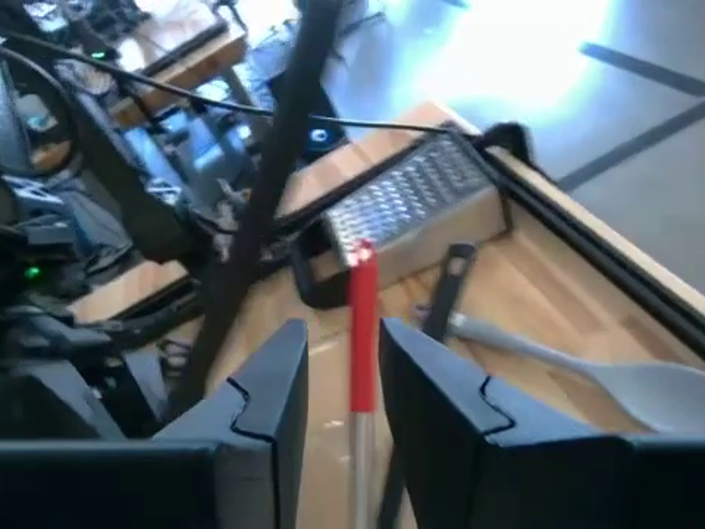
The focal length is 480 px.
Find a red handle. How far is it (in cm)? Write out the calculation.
Location: (364, 257)
Opposite edges: (363, 241), (363, 412)
Size in pixels = 412 - 241 = 171 px
Real size ≈ 13.2 cm
Distance = focal length × real size / size in pixels = 480 × 13.2 / 171 = 37.1 cm
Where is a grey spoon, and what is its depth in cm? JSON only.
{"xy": [682, 401], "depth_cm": 33.0}
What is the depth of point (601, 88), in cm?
184.7
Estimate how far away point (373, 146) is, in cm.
72.6
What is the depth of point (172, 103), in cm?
144.3
